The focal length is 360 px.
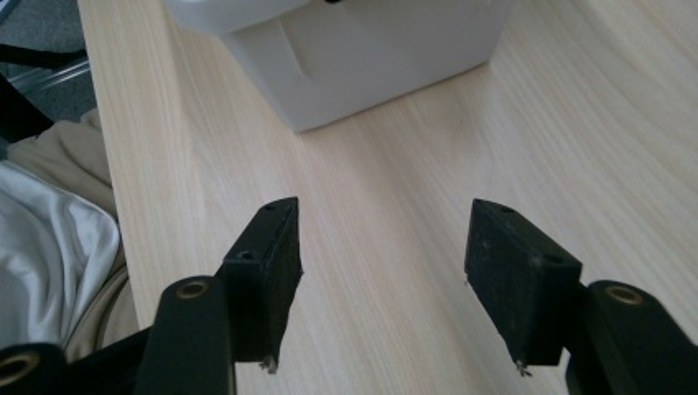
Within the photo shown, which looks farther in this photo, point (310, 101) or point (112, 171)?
point (112, 171)

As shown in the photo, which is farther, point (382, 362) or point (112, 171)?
point (112, 171)

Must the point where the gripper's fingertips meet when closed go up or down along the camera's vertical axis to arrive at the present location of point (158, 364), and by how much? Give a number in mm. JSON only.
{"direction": "down", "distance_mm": 17}

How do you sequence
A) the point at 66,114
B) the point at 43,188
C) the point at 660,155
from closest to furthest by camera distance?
1. the point at 660,155
2. the point at 43,188
3. the point at 66,114

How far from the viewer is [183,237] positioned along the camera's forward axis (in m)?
0.252

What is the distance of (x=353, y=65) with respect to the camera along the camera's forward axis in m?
0.204

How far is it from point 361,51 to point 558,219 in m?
0.155

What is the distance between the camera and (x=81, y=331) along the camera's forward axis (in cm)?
31.5

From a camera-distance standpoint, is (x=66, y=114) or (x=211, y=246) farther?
(x=66, y=114)

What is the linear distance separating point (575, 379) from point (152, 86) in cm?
33.4

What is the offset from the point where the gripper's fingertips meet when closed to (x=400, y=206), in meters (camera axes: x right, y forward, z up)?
(0.025, 0.122, 0.000)

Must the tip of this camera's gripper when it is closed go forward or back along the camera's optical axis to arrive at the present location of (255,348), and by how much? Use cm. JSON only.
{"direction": "back", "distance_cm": 3.8}

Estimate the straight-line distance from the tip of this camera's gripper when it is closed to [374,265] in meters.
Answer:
0.120

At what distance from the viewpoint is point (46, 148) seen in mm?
383

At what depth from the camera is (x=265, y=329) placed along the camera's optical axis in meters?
0.073

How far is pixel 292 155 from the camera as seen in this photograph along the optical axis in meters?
0.258

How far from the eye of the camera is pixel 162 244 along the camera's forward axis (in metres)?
0.254

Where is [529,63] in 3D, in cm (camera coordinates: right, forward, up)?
(12.7, 25.1, 9.4)

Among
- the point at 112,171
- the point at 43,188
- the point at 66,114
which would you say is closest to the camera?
the point at 112,171

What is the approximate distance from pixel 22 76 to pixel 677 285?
1679 millimetres

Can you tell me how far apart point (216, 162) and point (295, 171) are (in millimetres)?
63

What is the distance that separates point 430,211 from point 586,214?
0.305ft

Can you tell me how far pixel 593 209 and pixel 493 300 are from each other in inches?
6.77

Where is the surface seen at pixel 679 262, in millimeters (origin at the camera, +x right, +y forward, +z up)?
(187, 201, -37)

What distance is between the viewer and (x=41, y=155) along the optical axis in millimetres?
381

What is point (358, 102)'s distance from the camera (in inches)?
9.52

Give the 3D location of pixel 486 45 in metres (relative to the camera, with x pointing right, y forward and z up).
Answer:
(0.089, 0.230, 0.098)
